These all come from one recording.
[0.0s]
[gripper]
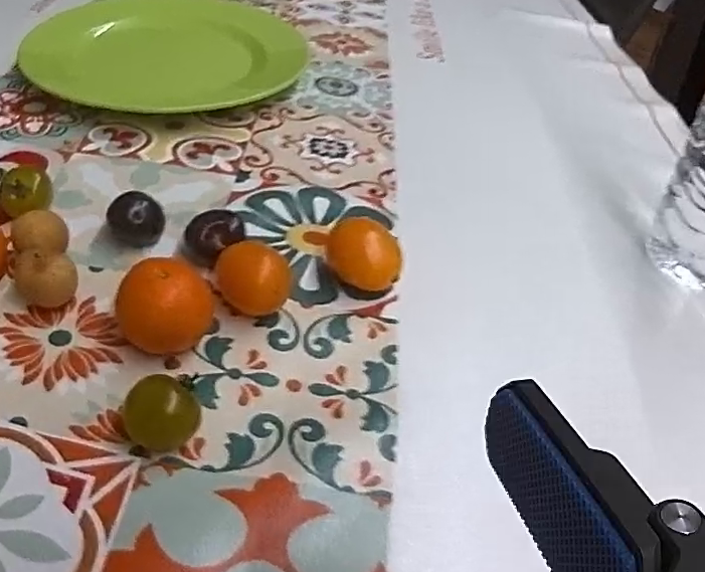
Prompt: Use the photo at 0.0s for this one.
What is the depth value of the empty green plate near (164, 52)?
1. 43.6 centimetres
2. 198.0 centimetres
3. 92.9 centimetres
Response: 1.

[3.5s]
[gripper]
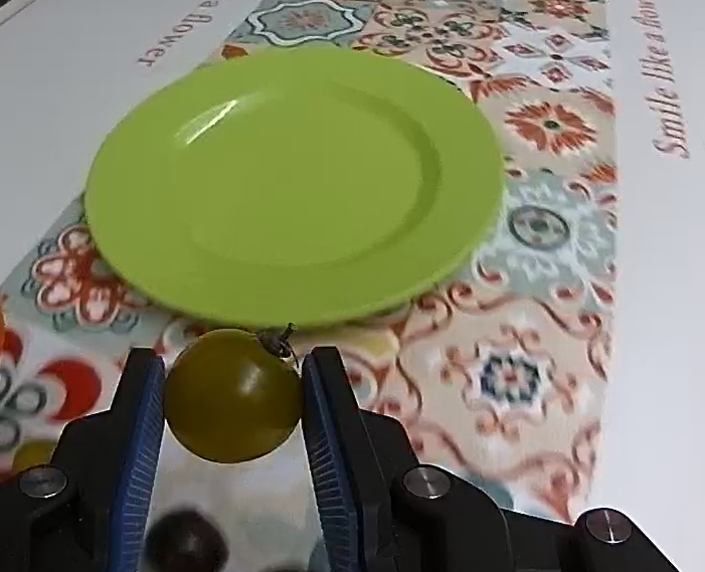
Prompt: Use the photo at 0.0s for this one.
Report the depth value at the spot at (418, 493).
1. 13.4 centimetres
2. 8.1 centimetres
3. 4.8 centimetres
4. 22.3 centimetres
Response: 4.

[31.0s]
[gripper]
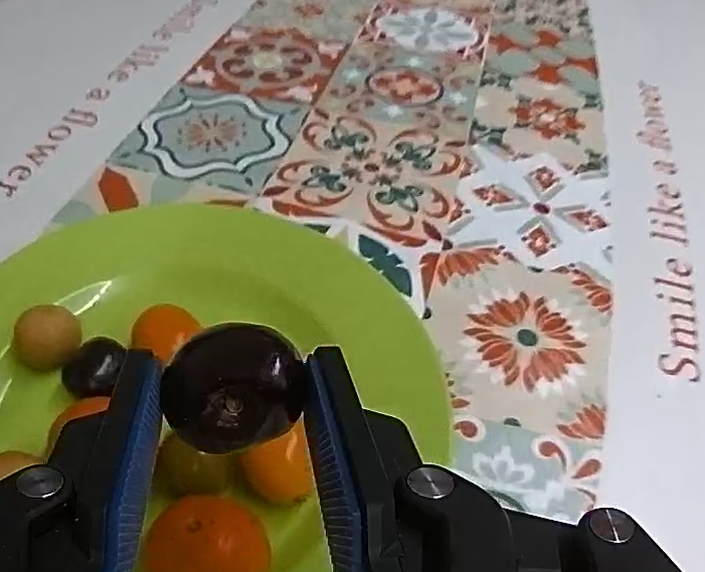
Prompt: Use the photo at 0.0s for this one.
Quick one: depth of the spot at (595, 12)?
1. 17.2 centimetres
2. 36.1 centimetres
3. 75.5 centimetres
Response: 3.

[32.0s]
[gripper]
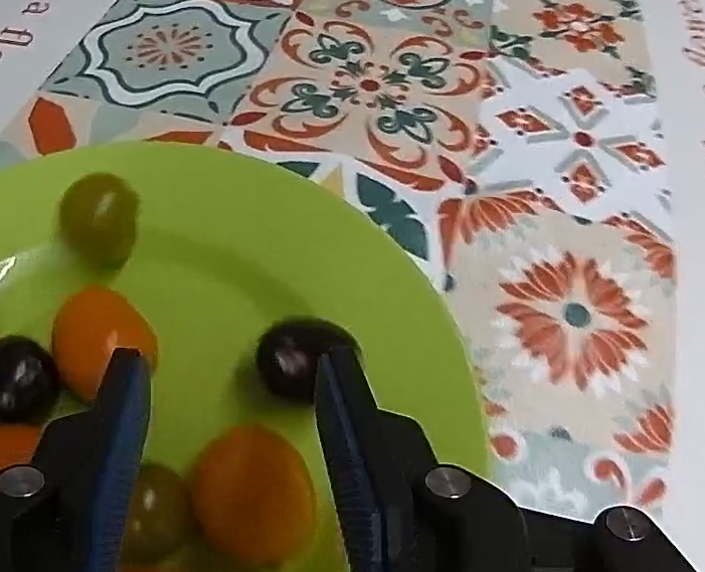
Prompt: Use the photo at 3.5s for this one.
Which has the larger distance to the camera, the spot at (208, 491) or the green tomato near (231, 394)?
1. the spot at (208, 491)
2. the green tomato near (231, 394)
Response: 1.

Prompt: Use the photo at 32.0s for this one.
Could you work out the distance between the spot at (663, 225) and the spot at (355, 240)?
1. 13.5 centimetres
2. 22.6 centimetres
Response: 1.

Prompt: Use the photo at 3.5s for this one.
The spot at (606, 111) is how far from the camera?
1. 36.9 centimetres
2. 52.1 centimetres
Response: 1.

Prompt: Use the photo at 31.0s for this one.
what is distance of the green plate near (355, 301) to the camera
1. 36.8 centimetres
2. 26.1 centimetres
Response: 2.

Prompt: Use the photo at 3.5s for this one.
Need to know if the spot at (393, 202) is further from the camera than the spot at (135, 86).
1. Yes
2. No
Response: 2.

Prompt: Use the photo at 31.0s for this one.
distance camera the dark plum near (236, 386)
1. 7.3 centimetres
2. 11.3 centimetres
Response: 2.

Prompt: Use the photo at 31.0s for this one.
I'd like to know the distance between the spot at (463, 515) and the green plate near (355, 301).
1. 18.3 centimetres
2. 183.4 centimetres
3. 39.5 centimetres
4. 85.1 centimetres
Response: 1.

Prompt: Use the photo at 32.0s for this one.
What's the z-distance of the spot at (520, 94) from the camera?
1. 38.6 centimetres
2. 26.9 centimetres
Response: 2.

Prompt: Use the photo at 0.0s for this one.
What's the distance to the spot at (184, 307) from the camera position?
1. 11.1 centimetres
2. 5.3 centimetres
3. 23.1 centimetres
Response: 3.

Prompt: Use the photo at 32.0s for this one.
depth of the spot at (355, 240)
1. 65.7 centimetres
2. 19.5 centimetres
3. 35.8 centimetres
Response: 2.

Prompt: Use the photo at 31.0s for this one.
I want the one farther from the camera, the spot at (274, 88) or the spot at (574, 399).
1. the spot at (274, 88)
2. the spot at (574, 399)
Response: 1.

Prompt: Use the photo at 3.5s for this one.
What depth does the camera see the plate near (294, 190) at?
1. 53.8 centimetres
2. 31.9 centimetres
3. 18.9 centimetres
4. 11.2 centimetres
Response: 2.

